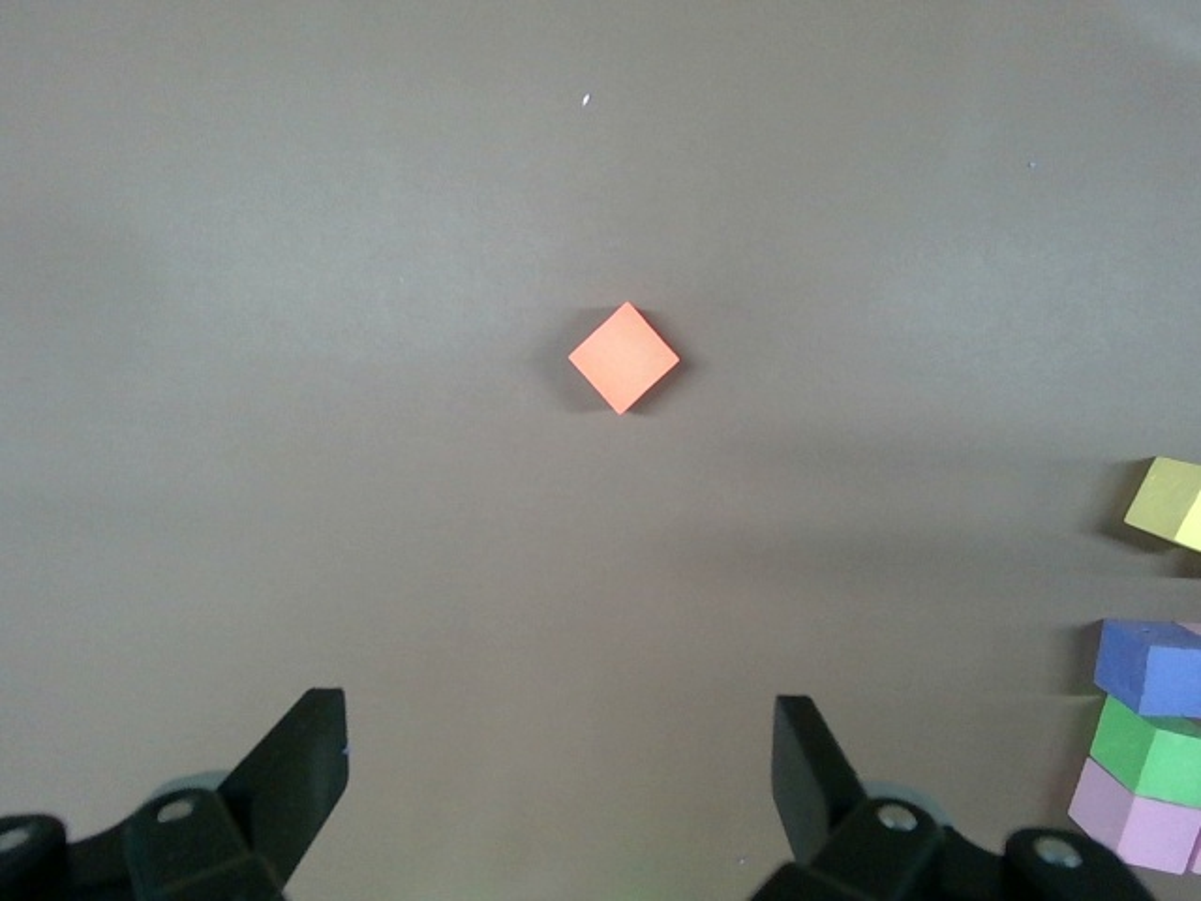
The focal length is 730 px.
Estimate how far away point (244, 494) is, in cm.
63.4
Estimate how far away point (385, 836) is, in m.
0.68
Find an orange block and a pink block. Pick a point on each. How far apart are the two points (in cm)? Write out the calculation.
Orange block: at (623, 357), depth ≈ 55.1 cm
Pink block: at (1149, 834), depth ≈ 60.5 cm
Gap across the image ≈ 58.9 cm
Depth gap = 60.5 - 55.1 = 5.4 cm
Distance = √(gap across the image² + depth gap²) = √(58.9² + 5.4²) = 59.1 cm
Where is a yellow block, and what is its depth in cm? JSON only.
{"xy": [1166, 507], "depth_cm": 58.1}
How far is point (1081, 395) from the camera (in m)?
0.61
